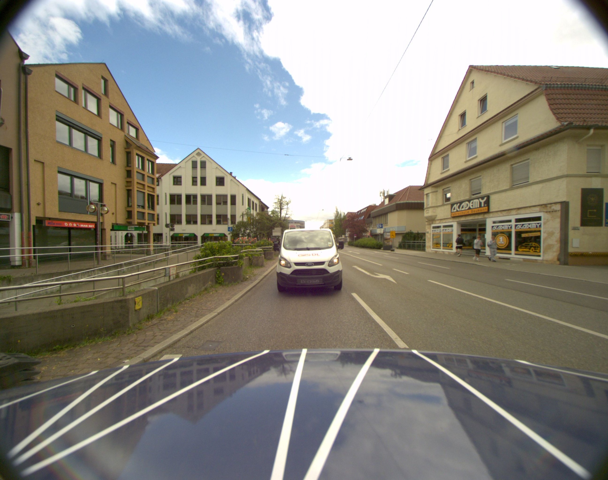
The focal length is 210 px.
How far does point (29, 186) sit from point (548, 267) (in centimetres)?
2894

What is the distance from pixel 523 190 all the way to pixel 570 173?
7.28 feet

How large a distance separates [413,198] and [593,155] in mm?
26687

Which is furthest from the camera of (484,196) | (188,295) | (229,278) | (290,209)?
(290,209)

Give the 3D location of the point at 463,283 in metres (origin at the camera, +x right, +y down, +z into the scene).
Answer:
(5.70, 1.48, 7.68)

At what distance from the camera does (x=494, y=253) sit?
13672mm

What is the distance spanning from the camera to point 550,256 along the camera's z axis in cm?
1180

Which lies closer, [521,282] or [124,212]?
[521,282]

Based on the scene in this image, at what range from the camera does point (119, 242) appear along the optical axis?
32.0 metres

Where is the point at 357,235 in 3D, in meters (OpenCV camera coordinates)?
(12.17, -1.61, 49.32)

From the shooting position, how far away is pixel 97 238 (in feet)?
44.8

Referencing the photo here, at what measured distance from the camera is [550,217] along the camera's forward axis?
11804 mm

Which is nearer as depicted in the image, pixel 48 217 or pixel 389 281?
pixel 389 281

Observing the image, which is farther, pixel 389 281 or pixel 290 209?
pixel 290 209

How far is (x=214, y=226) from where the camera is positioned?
36.4 metres

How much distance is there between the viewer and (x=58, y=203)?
43.8 ft

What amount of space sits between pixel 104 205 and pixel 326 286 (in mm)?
19600

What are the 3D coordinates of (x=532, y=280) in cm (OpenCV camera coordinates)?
(905, 153, 849)

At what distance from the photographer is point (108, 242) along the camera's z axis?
55.0 ft

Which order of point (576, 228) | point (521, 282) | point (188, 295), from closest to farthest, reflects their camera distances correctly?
1. point (188, 295)
2. point (521, 282)
3. point (576, 228)

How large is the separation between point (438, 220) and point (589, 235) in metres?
10.8

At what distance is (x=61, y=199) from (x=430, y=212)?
30.0 meters

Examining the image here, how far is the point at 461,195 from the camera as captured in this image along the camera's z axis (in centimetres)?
1844
